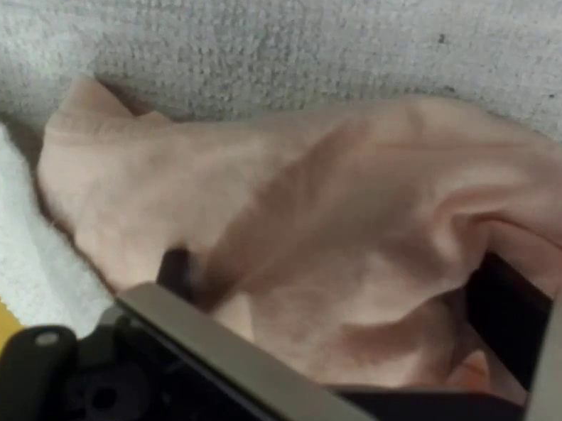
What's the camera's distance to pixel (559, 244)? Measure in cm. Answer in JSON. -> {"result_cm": 16.3}
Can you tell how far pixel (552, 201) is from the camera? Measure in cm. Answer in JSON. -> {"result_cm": 15.8}
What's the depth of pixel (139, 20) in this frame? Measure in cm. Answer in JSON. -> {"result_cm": 17.3}
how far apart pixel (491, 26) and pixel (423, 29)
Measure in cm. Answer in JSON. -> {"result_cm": 1.8}
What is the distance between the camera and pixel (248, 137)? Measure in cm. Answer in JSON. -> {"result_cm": 15.9}
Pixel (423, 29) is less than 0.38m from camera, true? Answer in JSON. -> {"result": true}
